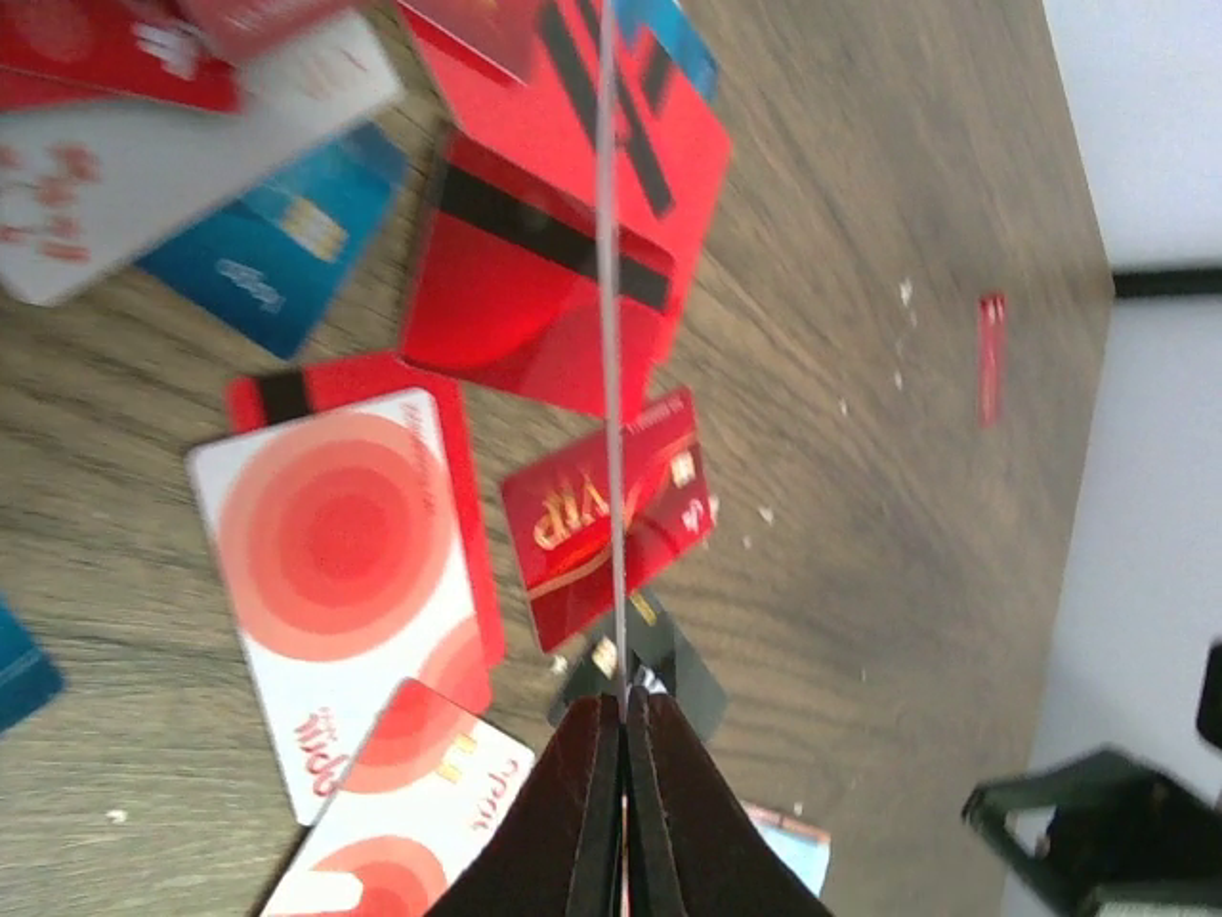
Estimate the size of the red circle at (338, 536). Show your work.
Real span ≈ 5.3 cm
Edges: (308, 422), (369, 649)
Span in pixels = √((369 - 308)² + (649 - 422)²) = 235 px
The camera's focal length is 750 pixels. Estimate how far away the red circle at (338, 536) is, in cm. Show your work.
Depth = focal length · real span / span in pixels = 750 · 5.3 / 235 = 16.9 cm
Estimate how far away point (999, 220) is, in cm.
48.2
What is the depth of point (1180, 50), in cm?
54.7
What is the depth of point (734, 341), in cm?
26.9
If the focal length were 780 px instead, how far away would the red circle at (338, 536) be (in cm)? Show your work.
Depth = focal length · real span / span in pixels = 780 · 5.3 / 235 = 17.6 cm
